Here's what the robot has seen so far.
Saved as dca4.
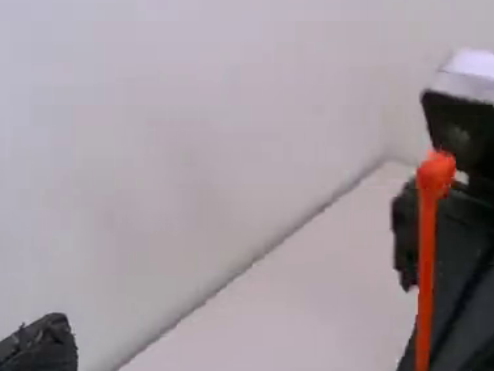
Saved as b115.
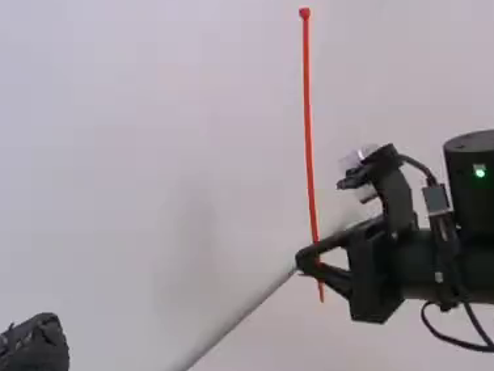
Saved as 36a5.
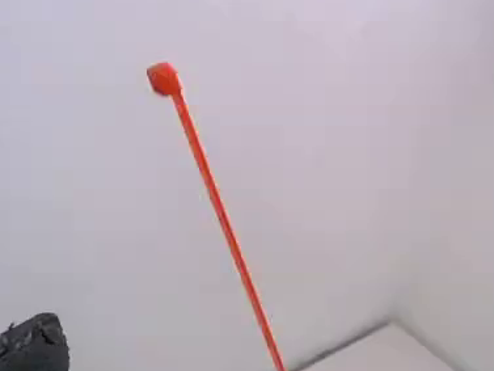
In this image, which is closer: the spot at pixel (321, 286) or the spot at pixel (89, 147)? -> the spot at pixel (89, 147)
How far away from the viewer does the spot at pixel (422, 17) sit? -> 25.3 inches
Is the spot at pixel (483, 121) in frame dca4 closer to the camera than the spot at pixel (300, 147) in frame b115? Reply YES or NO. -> YES
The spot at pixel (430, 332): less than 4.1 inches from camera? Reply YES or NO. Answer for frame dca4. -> NO
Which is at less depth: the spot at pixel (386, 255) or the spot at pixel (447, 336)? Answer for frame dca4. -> the spot at pixel (447, 336)
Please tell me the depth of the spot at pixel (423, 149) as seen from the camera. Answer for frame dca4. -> 39.5 inches
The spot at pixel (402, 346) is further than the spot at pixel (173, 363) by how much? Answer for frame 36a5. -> 14.6 inches
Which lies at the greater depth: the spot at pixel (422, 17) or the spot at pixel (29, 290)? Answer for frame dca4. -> the spot at pixel (422, 17)
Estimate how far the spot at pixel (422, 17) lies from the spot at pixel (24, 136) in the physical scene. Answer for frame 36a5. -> 19.7 inches
